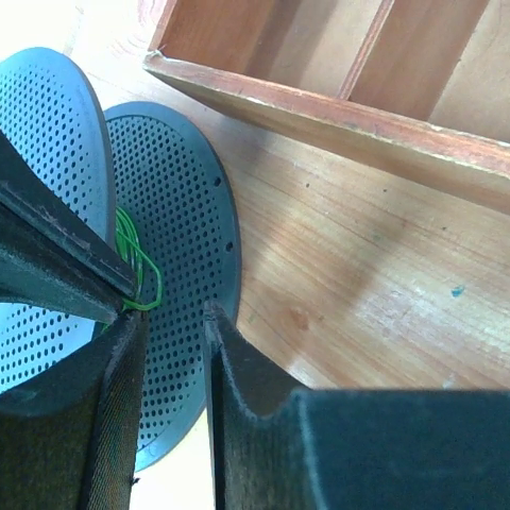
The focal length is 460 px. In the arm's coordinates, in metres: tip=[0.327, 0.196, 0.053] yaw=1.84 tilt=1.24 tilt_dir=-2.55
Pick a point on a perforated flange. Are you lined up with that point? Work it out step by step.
Perforated flange: pixel (174, 196)
Where the gripper would land if it went straight down: (176, 312)
Offset right in the image ≈ -0.039 m
Offset up in the image ≈ 0.061 m
Image right, in the arm's axes = (cos(yaw), sin(yaw)) = (cos(1.84), sin(1.84)) = (-0.266, 0.964)
Image up, in the arm's axes = (-sin(yaw), cos(yaw)) = (-0.964, -0.266)
Move = offset right × image right + offset up × image up = -0.039 × (-0.266, 0.964) + 0.061 × (-0.964, -0.266) = (-0.048, -0.054) m
Goal = tip + move = (0.327, 0.196) + (-0.048, -0.054) = (0.279, 0.142) m
Distance to move = √((-0.048)² + (-0.054)²) = 0.072 m
Lined up (within 0.02 m)? 0.072 ≥ 0.02, so no
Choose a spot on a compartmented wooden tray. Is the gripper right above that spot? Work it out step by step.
Compartmented wooden tray: pixel (478, 96)
Where the gripper would land if it went straight down: (176, 312)
Offset right in the image ≈ 0.087 m
Offset up in the image ≈ 0.059 m
Image right, in the arm's axes = (cos(yaw), sin(yaw)) = (cos(1.84), sin(1.84)) = (-0.266, 0.964)
Image up, in the arm's axes = (-sin(yaw), cos(yaw)) = (-0.964, -0.266)
Move = offset right × image right + offset up × image up = 0.087 × (-0.266, 0.964) + 0.059 × (-0.964, -0.266) = (-0.080, 0.068) m
Goal = tip + move = (0.327, 0.196) + (-0.080, 0.068) = (0.247, 0.264) m
Distance to move = √((-0.080)² + 0.068²) = 0.105 m
Lined up (within 0.02 m)? 0.105 ≥ 0.02, so no
